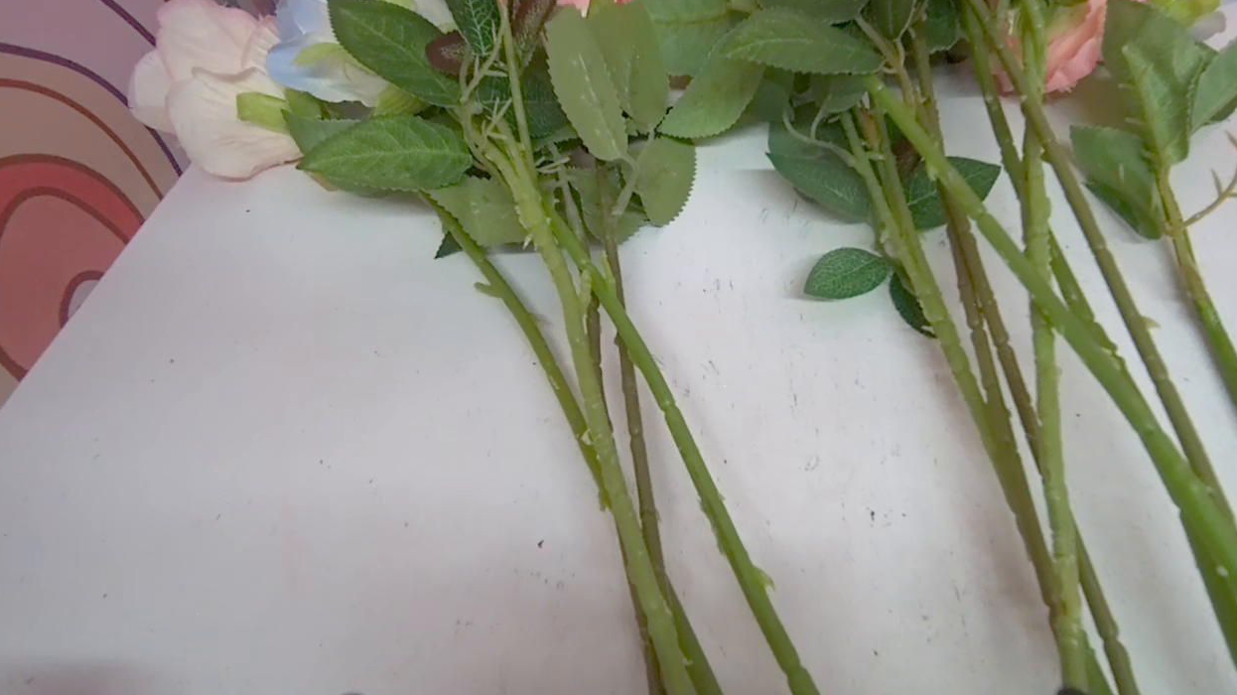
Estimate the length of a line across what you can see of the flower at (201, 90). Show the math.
Actual size ≈ 5.6 cm
Endpoints: (128, 104), (270, 77)
Apparent size = √((270 − 128)² + (104 − 77)²) = 145 px
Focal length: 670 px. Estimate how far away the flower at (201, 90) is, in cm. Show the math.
Distance = focal length × actual size / apparent size = 670 × 5.6 / 145 = 25.9 cm
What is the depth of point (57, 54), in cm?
29.9
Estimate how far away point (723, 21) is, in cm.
27.4
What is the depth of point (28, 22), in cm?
28.8
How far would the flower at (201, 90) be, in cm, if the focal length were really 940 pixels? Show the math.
Distance = focal length × actual size / apparent size = 940 × 5.6 / 145 = 36.3 cm
